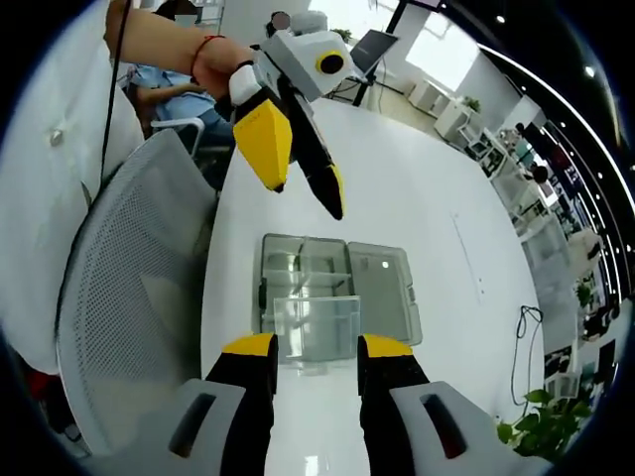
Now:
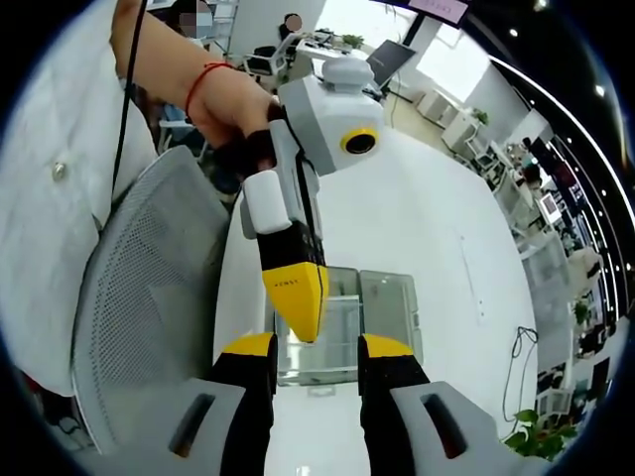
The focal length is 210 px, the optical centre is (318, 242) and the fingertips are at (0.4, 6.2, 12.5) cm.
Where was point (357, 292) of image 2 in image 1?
[347, 265]
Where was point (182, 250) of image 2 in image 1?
[170, 230]
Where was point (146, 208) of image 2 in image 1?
[135, 185]
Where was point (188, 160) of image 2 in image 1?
[176, 142]
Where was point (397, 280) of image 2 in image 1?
[388, 253]
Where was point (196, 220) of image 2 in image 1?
[185, 203]
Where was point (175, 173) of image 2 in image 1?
[163, 152]
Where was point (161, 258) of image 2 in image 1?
[149, 238]
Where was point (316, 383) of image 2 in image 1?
[309, 360]
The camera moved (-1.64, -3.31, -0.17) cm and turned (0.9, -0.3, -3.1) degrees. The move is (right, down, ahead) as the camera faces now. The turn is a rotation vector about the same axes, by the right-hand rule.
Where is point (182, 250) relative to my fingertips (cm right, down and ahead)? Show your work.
Match in image 1: (170, 230)
Lens distortion: too large to triangulate
Estimated depth ≈ 23.1 cm
Right of the camera ≈ -17.7 cm
Down from the camera ≈ 1.0 cm
Offset = (right, down, depth) - fingertips = (-17.7, 1.0, 23.1) - (0.4, 6.2, 12.5) = (-18.1, -5.2, 10.6) cm
Would the fingertips close on that exact spot? no
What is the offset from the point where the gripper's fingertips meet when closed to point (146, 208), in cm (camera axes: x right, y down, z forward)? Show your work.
Match in image 1: (135, 185)
Lens distortion: too large to triangulate
Estimated depth ≈ 16.8 cm
Right of the camera ≈ -18.5 cm
Down from the camera ≈ -3.6 cm
Offset = (right, down, depth) - fingertips = (-18.5, -3.6, 16.8) - (0.4, 6.2, 12.5) = (-18.9, -9.8, 4.3) cm
Would the fingertips close on that exact spot? no
